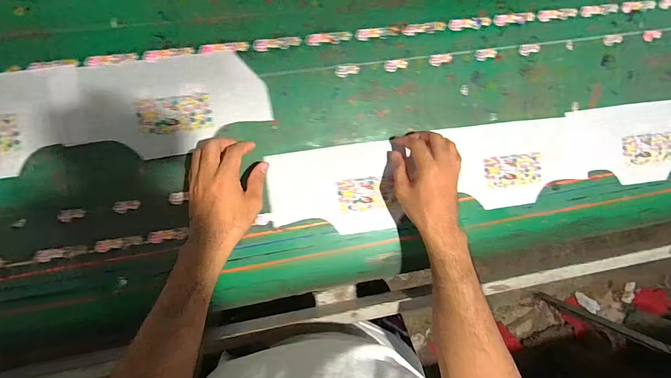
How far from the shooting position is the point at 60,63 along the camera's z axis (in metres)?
0.46

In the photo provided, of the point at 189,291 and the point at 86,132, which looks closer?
the point at 189,291

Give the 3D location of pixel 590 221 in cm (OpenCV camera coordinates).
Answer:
(44.8, 5.7, 59.8)

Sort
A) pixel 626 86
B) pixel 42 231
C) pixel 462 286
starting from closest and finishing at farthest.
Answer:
pixel 462 286, pixel 42 231, pixel 626 86

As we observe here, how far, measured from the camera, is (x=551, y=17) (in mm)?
562

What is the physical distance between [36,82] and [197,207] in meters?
0.28

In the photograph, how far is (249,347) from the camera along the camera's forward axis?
48.7 centimetres

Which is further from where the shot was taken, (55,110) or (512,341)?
(512,341)

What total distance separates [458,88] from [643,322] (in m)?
1.95

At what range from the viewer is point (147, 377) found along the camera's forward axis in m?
0.34

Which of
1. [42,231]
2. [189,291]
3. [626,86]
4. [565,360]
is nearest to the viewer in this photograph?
[189,291]

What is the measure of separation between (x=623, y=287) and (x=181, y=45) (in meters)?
2.13

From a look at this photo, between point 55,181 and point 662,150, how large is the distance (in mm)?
975

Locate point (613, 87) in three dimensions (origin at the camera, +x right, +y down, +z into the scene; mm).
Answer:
(476, -174, 582)

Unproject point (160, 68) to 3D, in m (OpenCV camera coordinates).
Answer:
(-0.245, -0.168, 0.475)

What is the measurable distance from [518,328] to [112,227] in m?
1.79

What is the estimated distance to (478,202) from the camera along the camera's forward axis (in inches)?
22.08

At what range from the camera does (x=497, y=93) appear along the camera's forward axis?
545 millimetres

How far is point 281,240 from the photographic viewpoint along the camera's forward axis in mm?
520

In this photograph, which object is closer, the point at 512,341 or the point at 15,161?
the point at 15,161

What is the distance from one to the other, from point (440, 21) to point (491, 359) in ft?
1.59

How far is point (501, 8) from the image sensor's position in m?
0.55

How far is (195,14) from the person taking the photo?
485 millimetres
